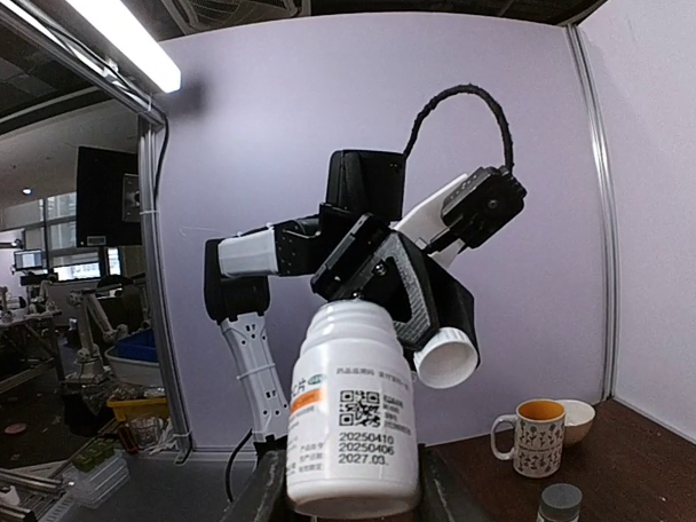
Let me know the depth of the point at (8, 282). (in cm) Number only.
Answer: 290.8
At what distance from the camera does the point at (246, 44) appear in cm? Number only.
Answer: 72.3
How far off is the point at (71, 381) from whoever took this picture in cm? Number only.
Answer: 107.3
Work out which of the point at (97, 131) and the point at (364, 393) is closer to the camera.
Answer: point at (364, 393)
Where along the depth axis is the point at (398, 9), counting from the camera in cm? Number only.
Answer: 270.4
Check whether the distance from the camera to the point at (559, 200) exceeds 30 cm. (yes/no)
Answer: Yes.
